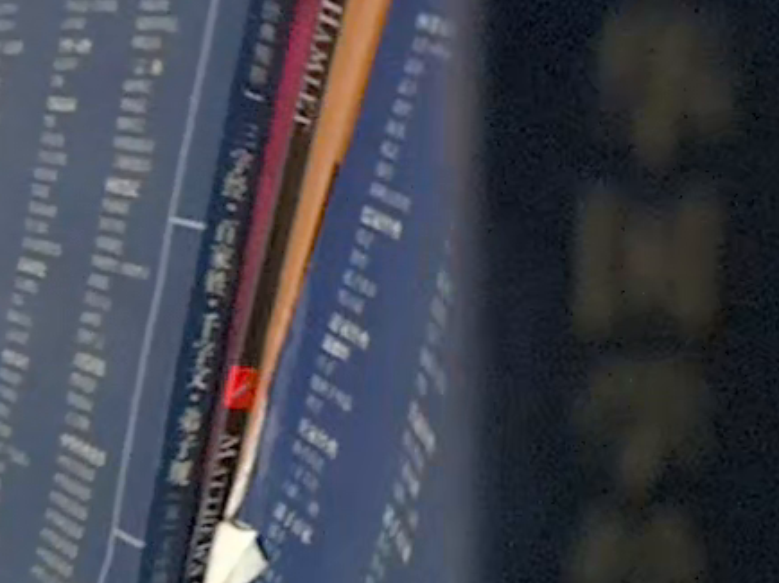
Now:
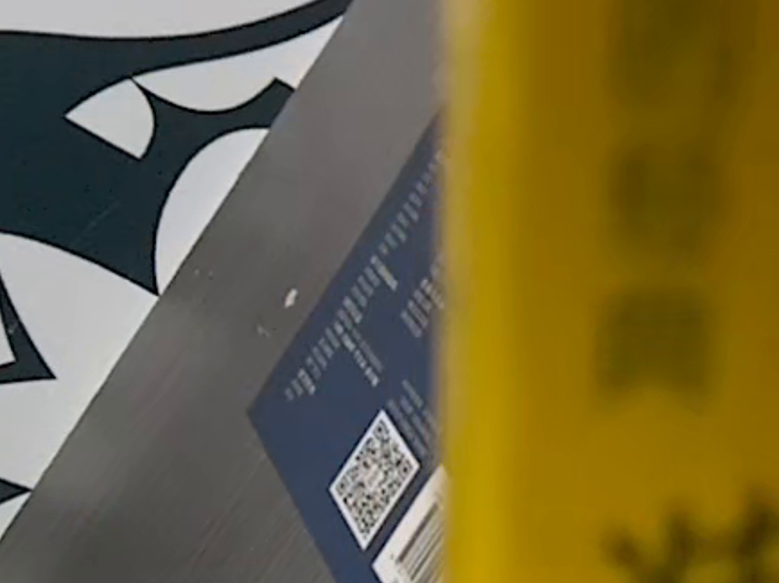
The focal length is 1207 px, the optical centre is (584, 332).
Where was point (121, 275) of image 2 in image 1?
out of view
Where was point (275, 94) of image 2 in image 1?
out of view
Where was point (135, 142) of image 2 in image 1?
out of view
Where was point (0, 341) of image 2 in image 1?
out of view
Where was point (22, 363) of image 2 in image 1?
out of view
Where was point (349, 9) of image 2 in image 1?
out of view
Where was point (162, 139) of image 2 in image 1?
out of view
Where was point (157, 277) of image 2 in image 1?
out of view
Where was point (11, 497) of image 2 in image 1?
out of view
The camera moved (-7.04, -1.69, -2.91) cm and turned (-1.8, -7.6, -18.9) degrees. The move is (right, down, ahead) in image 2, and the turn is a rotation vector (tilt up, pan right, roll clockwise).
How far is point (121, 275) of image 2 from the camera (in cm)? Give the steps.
Match in image 1: out of view, so can't triangulate
Depth by eye ≈ 57.8 cm
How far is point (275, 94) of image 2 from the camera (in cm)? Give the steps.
Match in image 1: out of view, so can't triangulate
Depth by eye ≈ 55.6 cm
